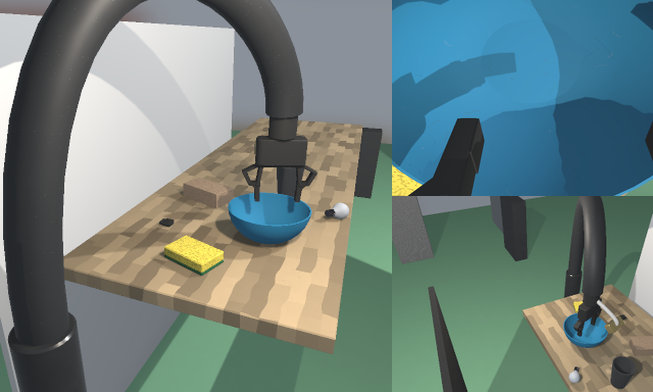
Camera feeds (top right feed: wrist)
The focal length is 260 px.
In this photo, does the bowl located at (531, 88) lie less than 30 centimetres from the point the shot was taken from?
Yes
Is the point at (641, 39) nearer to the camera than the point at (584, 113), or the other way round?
The point at (641, 39)
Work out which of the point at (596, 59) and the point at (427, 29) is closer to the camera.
The point at (427, 29)
